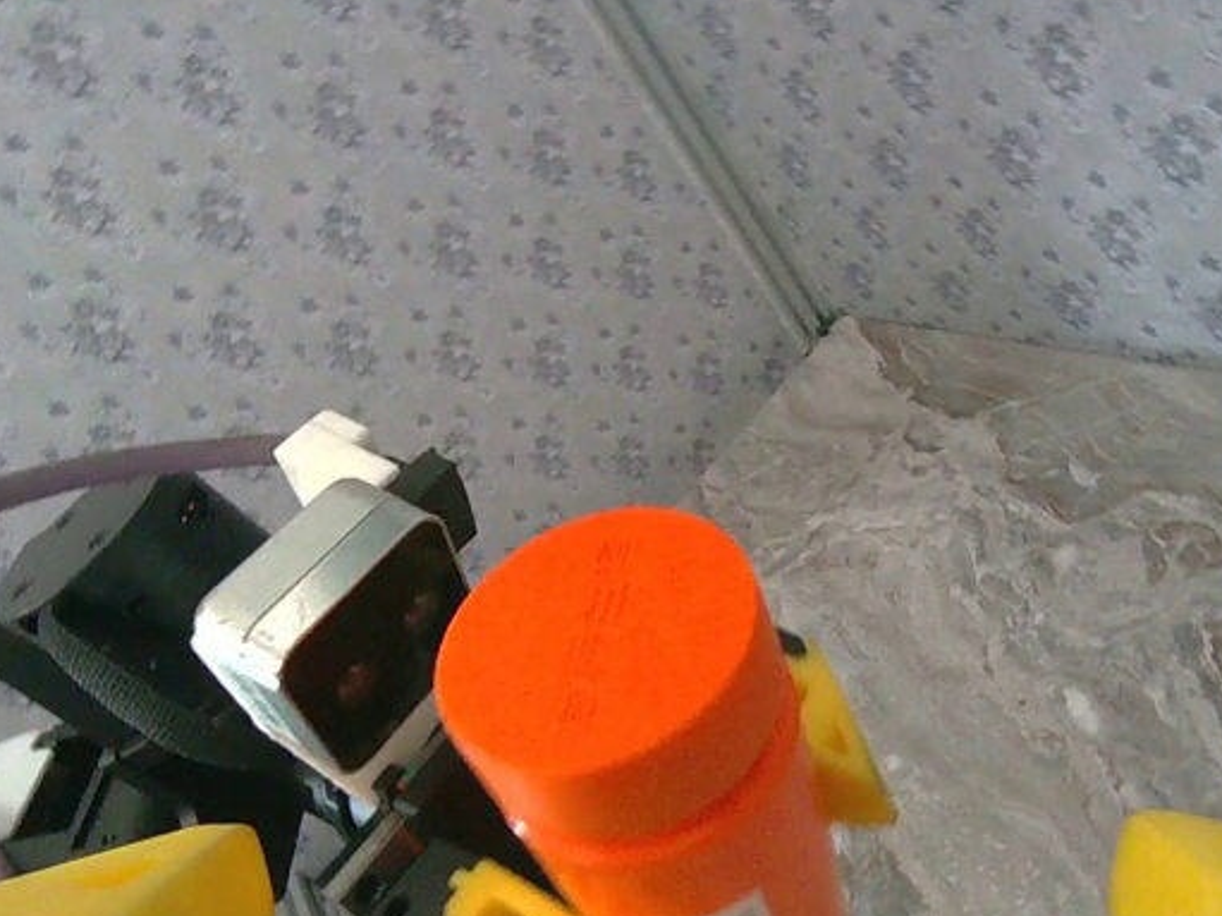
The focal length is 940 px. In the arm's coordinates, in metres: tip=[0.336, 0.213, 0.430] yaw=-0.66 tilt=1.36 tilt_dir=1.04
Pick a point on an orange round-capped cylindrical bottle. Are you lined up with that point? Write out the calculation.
Orange round-capped cylindrical bottle: at (615, 687)
Spot straight below the gripper: below the image
Gap right in the image ≈ -0.014 m
Gap up in the image ≈ 0.033 m
Image right, in the arm's axes = (cos(yaw), sin(yaw)) = (cos(-0.66), sin(-0.66)) = (0.790, -0.613)
Image up, in the arm's axes = (-sin(yaw), cos(yaw)) = (0.613, 0.790)
Move = gap right × image right + gap up × image up = -0.014 × (0.790, -0.613) + 0.033 × (0.613, 0.790) = (0.009, 0.035) m
Goal = tip + move = (0.336, 0.213) + (0.009, 0.035) = (0.345, 0.248) m
Length of the move = √(0.009² + 0.035²) = 0.036 m
Lined up (within 0.02 m)? 0.036 ≥ 0.02, so no
